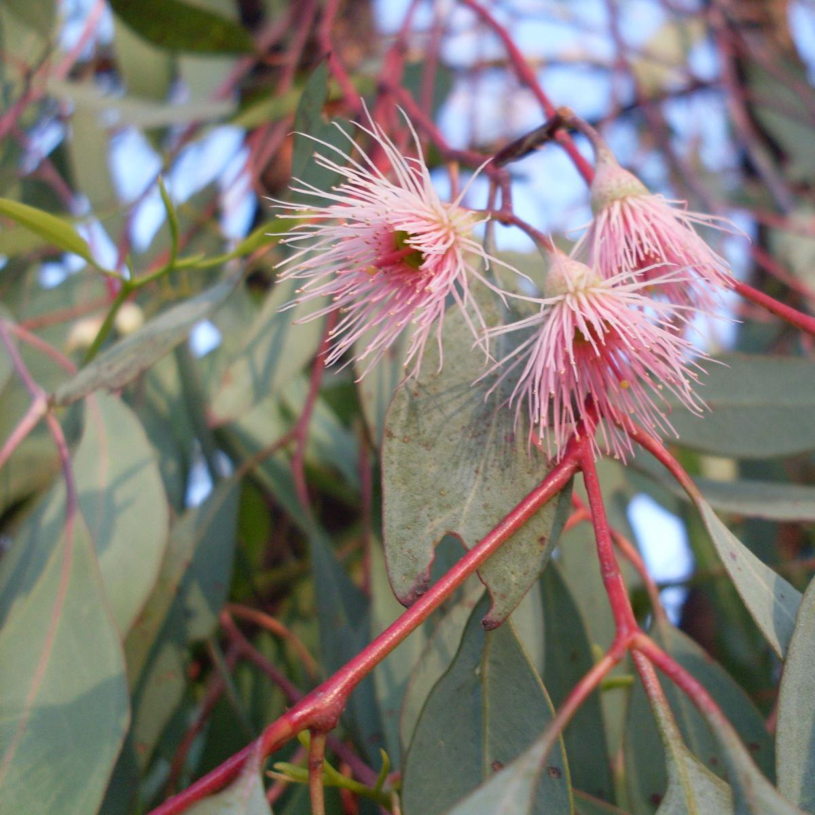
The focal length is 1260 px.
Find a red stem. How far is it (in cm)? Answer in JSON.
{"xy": [606, 543], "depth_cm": 12.9}
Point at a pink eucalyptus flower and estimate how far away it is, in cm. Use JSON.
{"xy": [384, 253], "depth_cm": 14.7}
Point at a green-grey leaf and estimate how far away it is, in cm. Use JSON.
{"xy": [460, 476], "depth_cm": 13.7}
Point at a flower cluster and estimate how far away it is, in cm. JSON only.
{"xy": [578, 309], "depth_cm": 13.7}
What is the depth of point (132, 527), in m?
0.18
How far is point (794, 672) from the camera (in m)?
0.13
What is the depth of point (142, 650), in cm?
17.9
